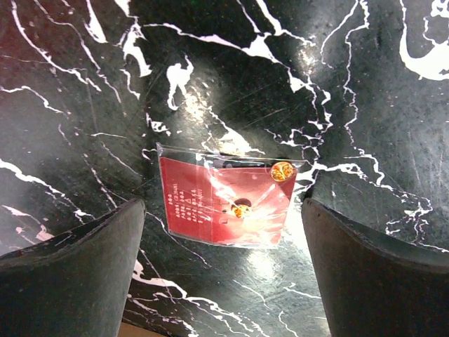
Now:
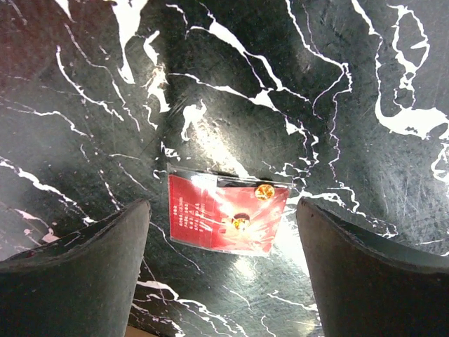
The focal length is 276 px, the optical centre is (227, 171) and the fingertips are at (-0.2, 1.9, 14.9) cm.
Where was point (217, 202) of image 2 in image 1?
[216, 187]
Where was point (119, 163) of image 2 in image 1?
[103, 143]
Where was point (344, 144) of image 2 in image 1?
[363, 100]
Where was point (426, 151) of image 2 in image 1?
out of view
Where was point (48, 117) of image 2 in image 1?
[18, 94]
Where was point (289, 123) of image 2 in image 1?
[293, 77]
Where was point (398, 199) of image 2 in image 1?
[432, 165]
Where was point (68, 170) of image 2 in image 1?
[49, 156]
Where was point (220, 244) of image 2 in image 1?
[223, 237]
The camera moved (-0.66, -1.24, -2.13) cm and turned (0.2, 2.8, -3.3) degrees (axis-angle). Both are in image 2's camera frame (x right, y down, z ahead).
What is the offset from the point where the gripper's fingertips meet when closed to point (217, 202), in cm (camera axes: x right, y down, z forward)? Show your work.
Match in image 1: (216, 187)
Lens distortion: small
With the camera's turn undone = (216, 187) rotated by (-0.2, -2.8, 3.3) degrees = (202, 187)
Disparity in x = 202 − 217 = -15 px
Pixels from centre = 202 − 227 = -25 px
Depth = (focal length × move right − pixels from centre × move ahead) ÷ disparity = (276 × (-0.66) − (-25) × (-2.13)) ÷ (-15) = (-182.16 − 53.25) ÷ (-15) = -235.41 ÷ (-15) = 15.7 cm
Right of the camera = (x − centre x) × depth ÷ focal length = (217 − 227) × 15.7 ÷ 276 = -0.6 cm
Down from the camera = (y − centre y) × depth ÷ focal length = (202 − 171) × 15.7 ÷ 276 = 1.8 cm
From the fingertips = (right, down, depth) − fingertips = (-0.6, 1.8, 15.7) − (-0.2, 1.9, 14.9) = (-0.4, -0.1, 0.8) cm
Would the fingertips close on that exact spot? maybe
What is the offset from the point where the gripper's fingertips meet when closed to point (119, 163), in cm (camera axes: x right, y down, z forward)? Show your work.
Match in image 1: (103, 143)
Lens distortion: small
With the camera's turn undone = (103, 143) rotated by (-0.2, -2.8, 3.3) degrees = (88, 136)
Disparity in x = 88 − 119 = -31 px
Pixels from centre = 88 − 227 = -139 px
Depth = (focal length × move right − pixels from centre × move ahead) ÷ disparity = (276 × (-0.66) − (-139) × (-2.13)) ÷ (-31) = (-182.16 − 296.07) ÷ (-31) = -478.23 ÷ (-31) = 15.4 cm
Right of the camera = (x − centre x) × depth ÷ focal length = (119 − 227) × 15.4 ÷ 276 = -6.0 cm
Down from the camera = (y − centre y) × depth ÷ focal length = (163 − 171) × 15.4 ÷ 276 = -0.4 cm
From the fingertips = (right, down, depth) − fingertips = (-6.0, -0.4, 15.4) − (-0.2, 1.9, 14.9) = (-5.8, -2.3, 0.5) cm
Would the fingertips close on that exact spot? no
